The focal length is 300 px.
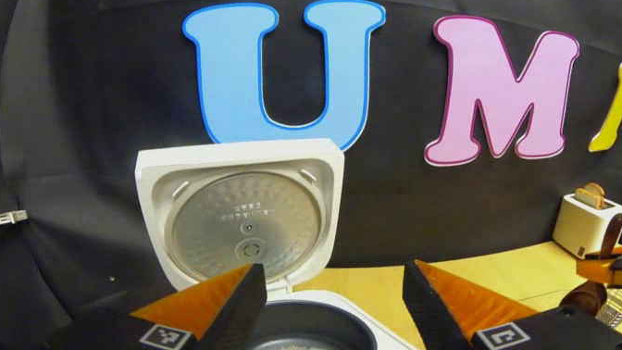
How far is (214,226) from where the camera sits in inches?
13.23

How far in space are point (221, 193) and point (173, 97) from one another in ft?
0.927

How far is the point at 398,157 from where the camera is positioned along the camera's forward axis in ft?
1.747

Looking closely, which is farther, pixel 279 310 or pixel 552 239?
pixel 552 239

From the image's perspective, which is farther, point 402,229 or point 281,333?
point 402,229

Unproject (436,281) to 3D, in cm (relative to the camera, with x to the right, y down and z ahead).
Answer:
(5.6, 5.8, 12.0)

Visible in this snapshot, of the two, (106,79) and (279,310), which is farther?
(106,79)

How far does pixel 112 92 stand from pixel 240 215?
16.18 inches

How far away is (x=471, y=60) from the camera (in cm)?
43.3

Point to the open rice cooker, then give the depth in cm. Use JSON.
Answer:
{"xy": [297, 313], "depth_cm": 39.8}

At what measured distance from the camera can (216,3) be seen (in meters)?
0.404

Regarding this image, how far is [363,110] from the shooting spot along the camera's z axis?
0.486m

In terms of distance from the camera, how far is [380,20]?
41.4cm

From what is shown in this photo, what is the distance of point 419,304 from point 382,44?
451mm

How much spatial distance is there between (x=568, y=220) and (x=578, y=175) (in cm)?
15.0

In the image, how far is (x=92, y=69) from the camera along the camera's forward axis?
1.486 ft

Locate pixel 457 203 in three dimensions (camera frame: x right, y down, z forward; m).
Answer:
(0.316, 0.078, 0.588)

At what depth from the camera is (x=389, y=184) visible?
0.563m

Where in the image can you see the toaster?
[586,222]
